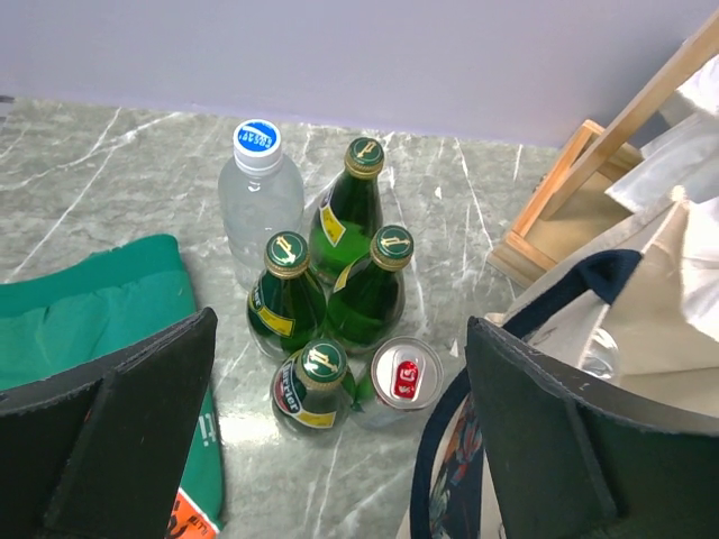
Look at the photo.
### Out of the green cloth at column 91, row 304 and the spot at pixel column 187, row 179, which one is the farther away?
the spot at pixel column 187, row 179

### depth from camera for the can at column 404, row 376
304 millimetres

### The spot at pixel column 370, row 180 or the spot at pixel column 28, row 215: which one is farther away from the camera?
the spot at pixel column 28, row 215

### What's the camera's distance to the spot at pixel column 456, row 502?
282 millimetres

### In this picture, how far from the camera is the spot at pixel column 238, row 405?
404 millimetres

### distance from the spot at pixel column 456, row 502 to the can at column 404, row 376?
86 millimetres

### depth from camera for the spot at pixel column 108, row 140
500 millimetres

